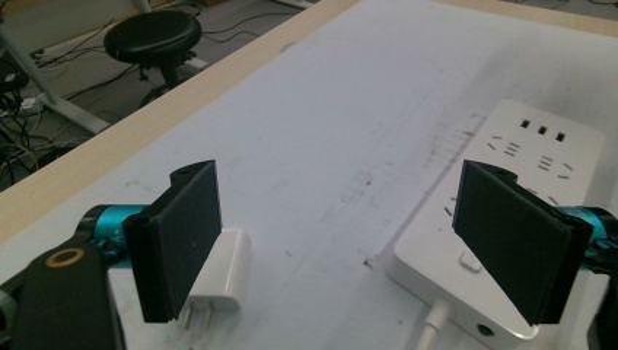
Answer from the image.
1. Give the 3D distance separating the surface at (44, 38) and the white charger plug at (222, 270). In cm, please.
177.1
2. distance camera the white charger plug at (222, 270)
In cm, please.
20.3
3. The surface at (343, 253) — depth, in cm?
23.4
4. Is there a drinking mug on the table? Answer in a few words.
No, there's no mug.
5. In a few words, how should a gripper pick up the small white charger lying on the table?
Grip its sides, avoiding the metal prongs.
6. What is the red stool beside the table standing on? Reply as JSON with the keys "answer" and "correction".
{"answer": "the floor", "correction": "The stool is black, not red."}
